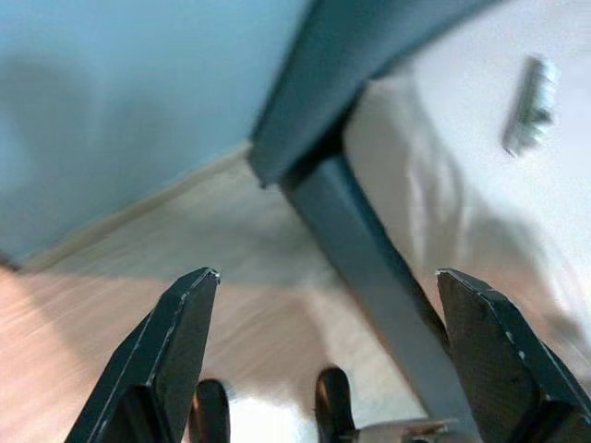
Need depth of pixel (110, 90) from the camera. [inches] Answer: Approx. 13.0in
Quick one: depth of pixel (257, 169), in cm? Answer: Approx. 79.9cm
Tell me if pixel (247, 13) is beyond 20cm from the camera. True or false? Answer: True
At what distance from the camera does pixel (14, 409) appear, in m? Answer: Approx. 0.561m
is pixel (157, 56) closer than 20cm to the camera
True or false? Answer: False
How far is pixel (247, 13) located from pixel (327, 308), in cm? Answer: Approx. 59.3cm
